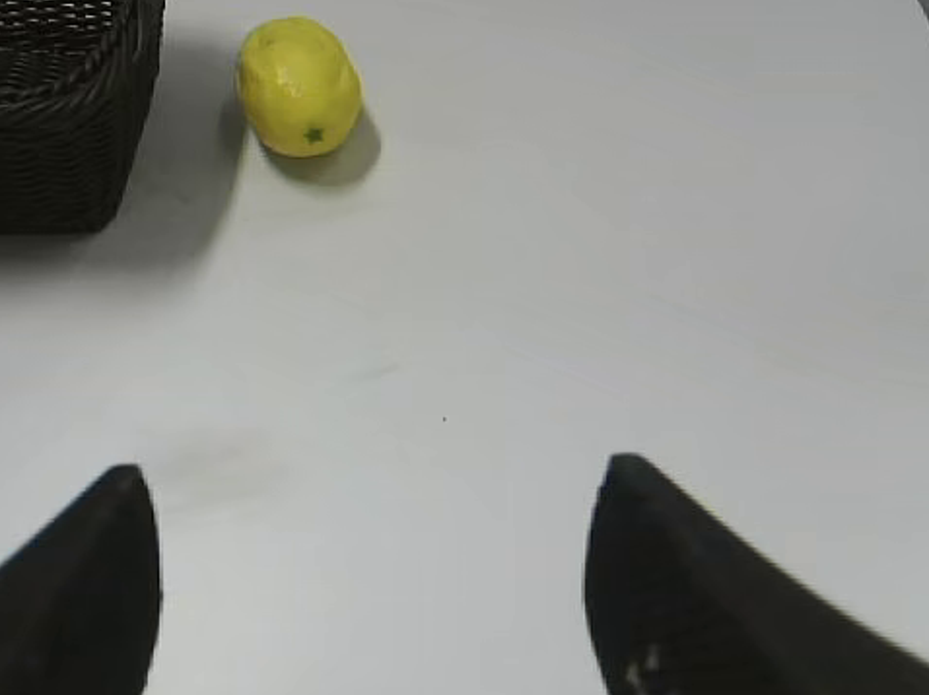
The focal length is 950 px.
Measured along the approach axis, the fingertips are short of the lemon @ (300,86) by 38.8 centimetres.
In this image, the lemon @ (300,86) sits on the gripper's left.
